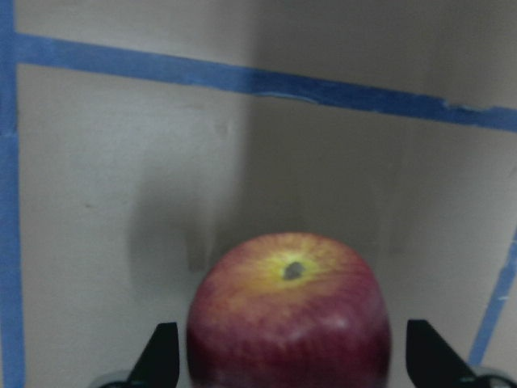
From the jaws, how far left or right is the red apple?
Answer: Left by 0.2 cm.
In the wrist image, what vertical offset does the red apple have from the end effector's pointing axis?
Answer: Up by 1.5 cm.
